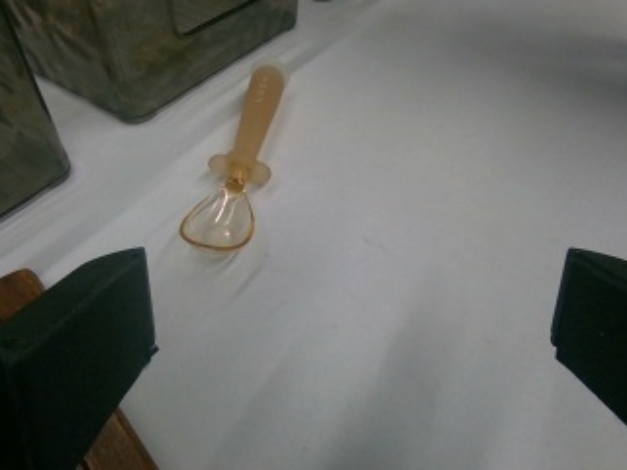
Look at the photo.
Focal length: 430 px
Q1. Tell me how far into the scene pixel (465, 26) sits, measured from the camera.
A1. 32.6 cm

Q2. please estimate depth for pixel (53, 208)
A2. 17.5 cm

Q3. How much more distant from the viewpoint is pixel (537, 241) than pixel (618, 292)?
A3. 11.7 cm

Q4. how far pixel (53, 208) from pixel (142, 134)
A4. 5.7 cm

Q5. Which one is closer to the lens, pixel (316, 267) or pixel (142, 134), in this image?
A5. Pixel (316, 267)

